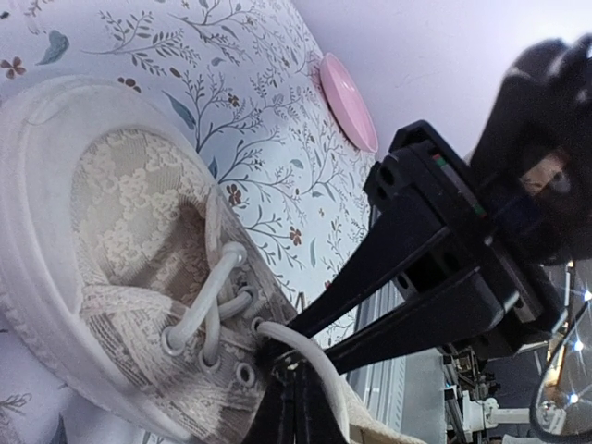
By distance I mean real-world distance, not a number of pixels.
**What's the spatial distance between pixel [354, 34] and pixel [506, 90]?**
659mm

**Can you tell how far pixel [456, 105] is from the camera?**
621mm

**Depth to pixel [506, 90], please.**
49mm

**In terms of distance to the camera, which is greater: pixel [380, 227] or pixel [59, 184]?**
pixel [380, 227]

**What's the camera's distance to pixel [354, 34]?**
590mm

